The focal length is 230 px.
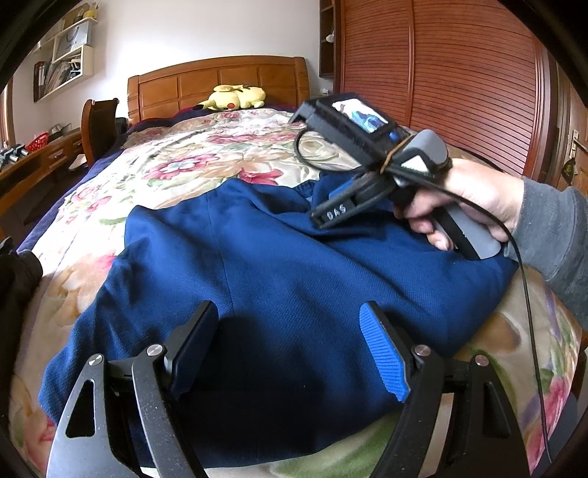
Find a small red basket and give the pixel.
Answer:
[37, 142]

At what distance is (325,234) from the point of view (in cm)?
18.2

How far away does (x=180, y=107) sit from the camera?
1.223m

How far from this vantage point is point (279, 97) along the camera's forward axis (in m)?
1.440

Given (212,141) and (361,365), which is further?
(212,141)

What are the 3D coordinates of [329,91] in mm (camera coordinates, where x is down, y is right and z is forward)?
(-1308, 352, 1564)

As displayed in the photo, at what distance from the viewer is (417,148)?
4.76 inches

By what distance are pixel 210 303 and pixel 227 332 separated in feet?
0.069

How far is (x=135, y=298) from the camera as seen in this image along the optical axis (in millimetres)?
129

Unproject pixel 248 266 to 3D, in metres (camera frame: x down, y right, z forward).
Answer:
(0.014, -0.028, 0.161)

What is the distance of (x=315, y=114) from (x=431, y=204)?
11.0cm

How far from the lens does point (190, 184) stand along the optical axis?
384 millimetres

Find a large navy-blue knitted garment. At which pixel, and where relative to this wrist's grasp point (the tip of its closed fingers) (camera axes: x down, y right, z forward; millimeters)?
(257,265), offset (-22, -21, 30)

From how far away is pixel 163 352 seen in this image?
6.8 cm

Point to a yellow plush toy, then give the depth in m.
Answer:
(235, 97), 1.187 m

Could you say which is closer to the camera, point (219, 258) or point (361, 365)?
point (361, 365)

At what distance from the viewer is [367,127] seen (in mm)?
139

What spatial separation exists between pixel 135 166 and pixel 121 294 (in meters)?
0.618

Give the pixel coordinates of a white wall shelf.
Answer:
[70,63]

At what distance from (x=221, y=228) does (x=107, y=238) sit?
20.7 cm

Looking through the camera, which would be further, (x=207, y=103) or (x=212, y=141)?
(x=207, y=103)
